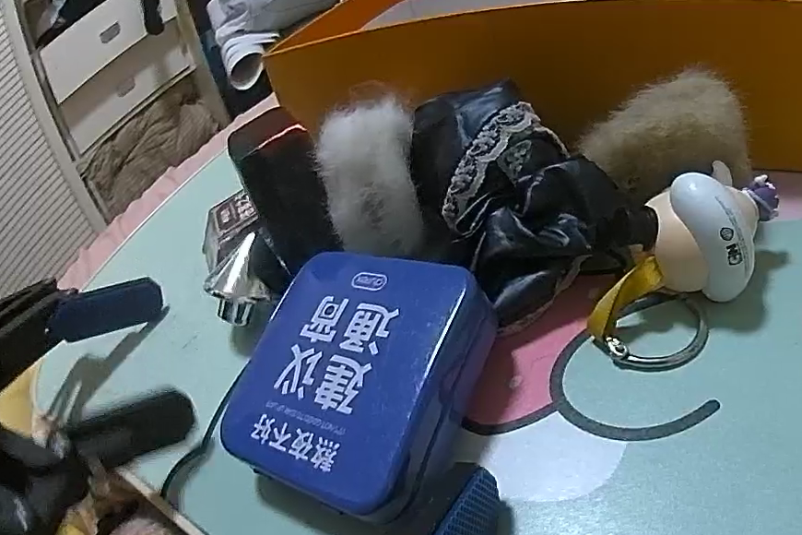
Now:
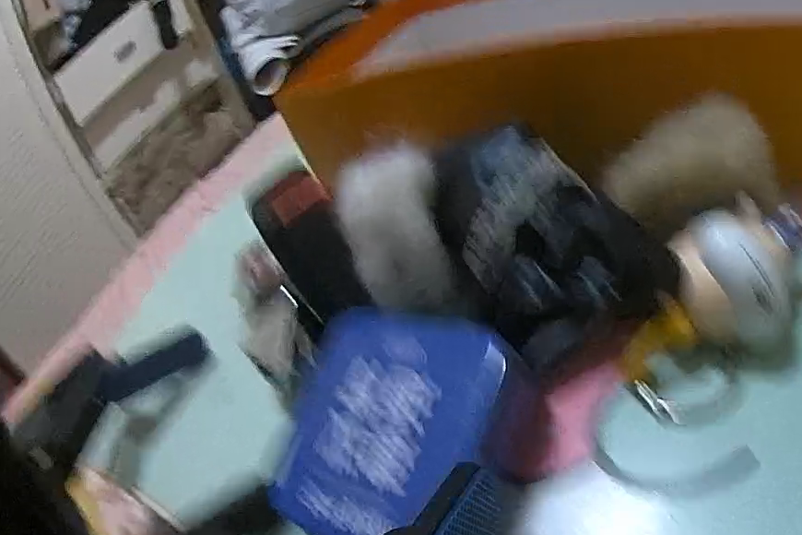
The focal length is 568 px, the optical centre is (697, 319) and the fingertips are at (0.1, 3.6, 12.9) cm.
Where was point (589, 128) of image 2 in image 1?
[572, 100]
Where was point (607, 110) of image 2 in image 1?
[589, 83]
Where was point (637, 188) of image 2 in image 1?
[615, 151]
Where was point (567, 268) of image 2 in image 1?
[541, 218]
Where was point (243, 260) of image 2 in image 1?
[216, 215]
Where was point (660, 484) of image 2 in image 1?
[626, 434]
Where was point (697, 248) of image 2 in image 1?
[671, 201]
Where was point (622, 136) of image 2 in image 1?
[603, 108]
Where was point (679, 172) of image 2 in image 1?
[657, 133]
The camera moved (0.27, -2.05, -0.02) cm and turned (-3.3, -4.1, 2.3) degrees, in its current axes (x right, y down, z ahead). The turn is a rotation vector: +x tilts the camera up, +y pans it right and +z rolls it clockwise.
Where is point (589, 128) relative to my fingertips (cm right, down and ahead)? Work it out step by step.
Match in image 1: (572, 100)
Lens distortion: too large to triangulate
Depth ≈ 18.1 cm
Right of the camera ≈ -3.6 cm
Down from the camera ≈ -6.4 cm
Offset = (right, down, depth) − fingertips = (-3.6, -6.4, 18.1) − (0.1, 3.6, 12.9) = (-3.7, -10.0, 5.2) cm
Between the fingers? no
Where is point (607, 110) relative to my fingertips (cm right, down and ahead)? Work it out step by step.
Match in image 1: (589, 83)
Lens distortion: too large to triangulate
Depth ≈ 17.4 cm
Right of the camera ≈ -2.9 cm
Down from the camera ≈ -6.8 cm
Offset = (right, down, depth) − fingertips = (-2.9, -6.8, 17.4) − (0.1, 3.6, 12.9) = (-3.0, -10.4, 4.5) cm
Between the fingers? no
